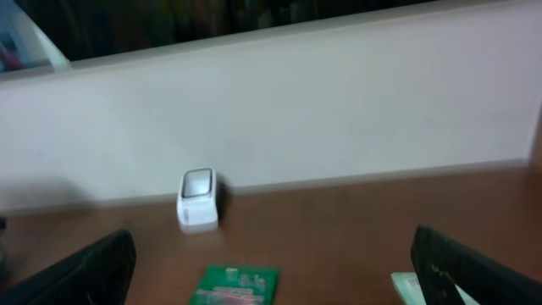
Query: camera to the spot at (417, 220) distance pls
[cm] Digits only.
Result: 54.6
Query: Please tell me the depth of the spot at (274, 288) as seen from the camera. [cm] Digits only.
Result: 45.5
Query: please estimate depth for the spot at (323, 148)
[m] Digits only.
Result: 0.687
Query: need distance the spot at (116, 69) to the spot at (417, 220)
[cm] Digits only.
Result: 73.0
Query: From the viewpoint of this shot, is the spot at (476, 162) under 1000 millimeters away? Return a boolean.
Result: True
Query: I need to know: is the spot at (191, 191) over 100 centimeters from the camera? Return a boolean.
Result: False
